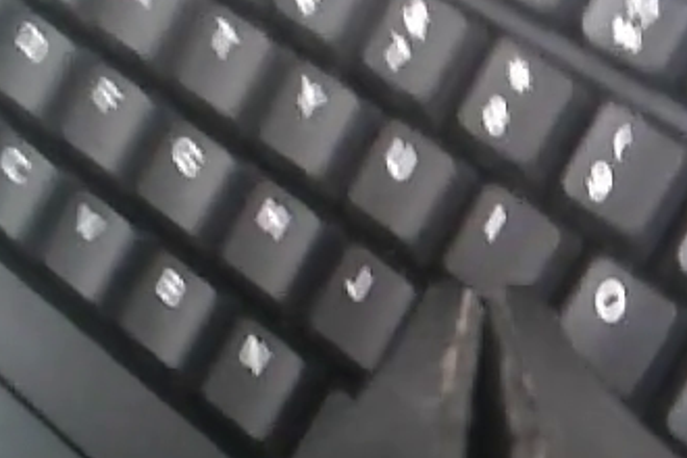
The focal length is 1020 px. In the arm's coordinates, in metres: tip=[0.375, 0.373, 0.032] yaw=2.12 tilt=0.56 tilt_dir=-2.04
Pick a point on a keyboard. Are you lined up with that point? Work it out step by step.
Keyboard: pixel (225, 34)
Spot straight below the gripper: (540, 383)
Gap right in the image: about -0.055 m
Gap up in the image: about 0.054 m
Image right, in the arm's axes = (cos(yaw), sin(yaw)) = (cos(2.12), sin(2.12)) = (-0.522, 0.853)
Image up, in the arm's axes = (-sin(yaw), cos(yaw)) = (-0.853, -0.522)
Move = gap right * image right + gap up * image up = -0.055 * (-0.522, 0.853) + 0.054 * (-0.853, -0.522) = (-0.017, -0.075) m
Target = tip + move = (0.375, 0.373) + (-0.017, -0.075) = (0.358, 0.298) m
Distance to move = sqrt((-0.017)^2 + (-0.075)^2) = 0.077 m
Lined up (within 0.02 m)? 0.077 >= 0.02, so no
